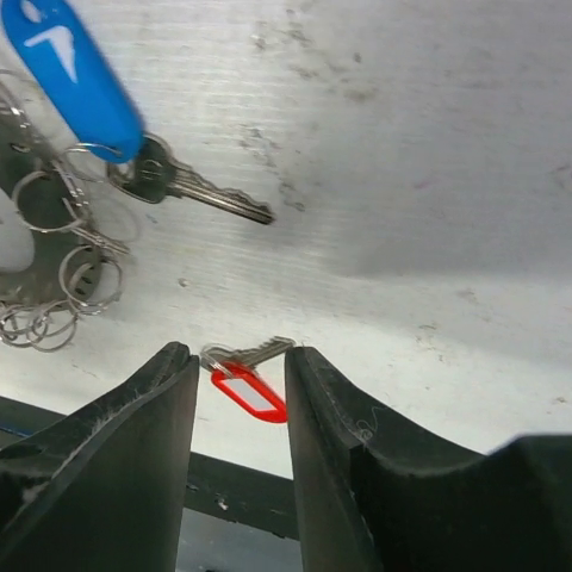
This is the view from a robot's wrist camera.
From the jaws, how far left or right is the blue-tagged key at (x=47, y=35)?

4.6 centimetres to the left

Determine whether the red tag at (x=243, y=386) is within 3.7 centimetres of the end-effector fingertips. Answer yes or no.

No

